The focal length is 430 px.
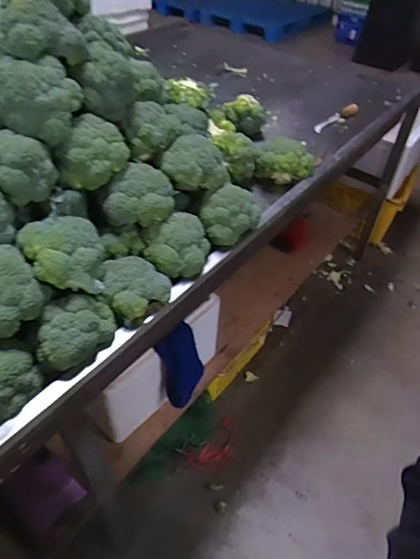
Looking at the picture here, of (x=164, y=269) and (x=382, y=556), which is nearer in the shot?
(x=164, y=269)

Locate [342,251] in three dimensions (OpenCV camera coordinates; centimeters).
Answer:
(64.6, -13.9, 208.3)

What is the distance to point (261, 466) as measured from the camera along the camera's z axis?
4.411 ft

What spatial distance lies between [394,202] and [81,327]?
1741mm

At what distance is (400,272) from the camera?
202.0 centimetres

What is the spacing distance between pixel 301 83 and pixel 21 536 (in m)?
1.628

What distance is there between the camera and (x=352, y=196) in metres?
2.043

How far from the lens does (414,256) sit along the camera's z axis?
2094 millimetres

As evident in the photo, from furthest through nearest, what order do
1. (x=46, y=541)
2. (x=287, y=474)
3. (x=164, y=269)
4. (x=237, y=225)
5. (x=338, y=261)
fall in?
(x=338, y=261)
(x=287, y=474)
(x=46, y=541)
(x=237, y=225)
(x=164, y=269)

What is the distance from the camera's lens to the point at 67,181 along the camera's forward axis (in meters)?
0.663

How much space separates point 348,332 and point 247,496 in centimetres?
75.6

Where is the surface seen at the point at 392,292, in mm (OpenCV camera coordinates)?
(821, 56, 1925)

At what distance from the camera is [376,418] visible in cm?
140.4

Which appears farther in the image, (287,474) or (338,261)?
(338,261)

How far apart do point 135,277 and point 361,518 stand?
40.35 inches

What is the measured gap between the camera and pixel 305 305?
5.874 feet

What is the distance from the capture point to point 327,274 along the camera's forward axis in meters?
1.972

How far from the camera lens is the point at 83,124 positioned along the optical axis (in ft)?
2.123

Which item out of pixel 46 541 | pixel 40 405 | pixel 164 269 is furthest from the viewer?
pixel 46 541

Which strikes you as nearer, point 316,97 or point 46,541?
point 46,541

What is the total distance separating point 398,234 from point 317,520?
1.460m

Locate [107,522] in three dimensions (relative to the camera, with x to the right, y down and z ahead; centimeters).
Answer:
(-26.5, 62.5, 114.5)

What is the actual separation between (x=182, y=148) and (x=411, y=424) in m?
1.152
